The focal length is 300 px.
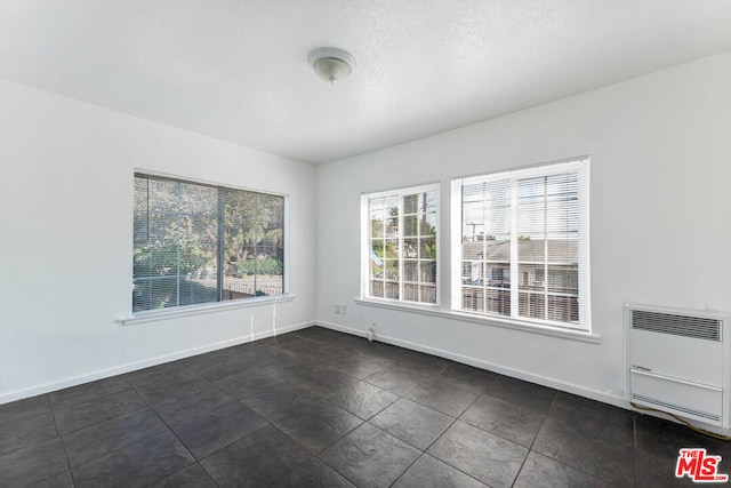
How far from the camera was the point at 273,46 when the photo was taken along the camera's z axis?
6.88ft

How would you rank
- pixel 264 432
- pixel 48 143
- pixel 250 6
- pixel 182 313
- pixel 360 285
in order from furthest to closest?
pixel 360 285 > pixel 182 313 > pixel 48 143 > pixel 264 432 > pixel 250 6

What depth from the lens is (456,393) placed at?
2730 mm

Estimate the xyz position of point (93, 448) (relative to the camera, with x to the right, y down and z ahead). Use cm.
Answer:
(-177, 133, 198)

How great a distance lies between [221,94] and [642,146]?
141 inches

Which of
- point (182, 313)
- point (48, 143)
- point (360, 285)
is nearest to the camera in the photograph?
point (48, 143)

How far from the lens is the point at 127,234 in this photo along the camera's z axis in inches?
125

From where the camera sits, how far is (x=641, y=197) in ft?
7.99

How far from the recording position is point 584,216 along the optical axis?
8.98 ft

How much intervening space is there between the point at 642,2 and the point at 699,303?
6.76 feet

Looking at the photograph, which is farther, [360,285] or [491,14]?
[360,285]

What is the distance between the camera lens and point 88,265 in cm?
294

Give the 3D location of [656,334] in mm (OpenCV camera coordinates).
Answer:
(2144, 665, 2238)

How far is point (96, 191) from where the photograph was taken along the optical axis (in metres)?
2.99

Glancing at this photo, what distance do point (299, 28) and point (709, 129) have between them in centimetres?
297

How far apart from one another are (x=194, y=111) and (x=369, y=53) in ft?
6.54

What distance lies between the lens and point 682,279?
2.28 metres

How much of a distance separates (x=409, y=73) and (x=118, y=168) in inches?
119

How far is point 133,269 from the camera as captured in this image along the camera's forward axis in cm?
324

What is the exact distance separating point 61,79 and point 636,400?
5.27m

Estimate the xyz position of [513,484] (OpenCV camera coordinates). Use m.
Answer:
(0.83, 1.34, 1.70)

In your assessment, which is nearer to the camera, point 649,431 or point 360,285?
point 649,431

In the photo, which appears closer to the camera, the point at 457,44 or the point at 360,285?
the point at 457,44
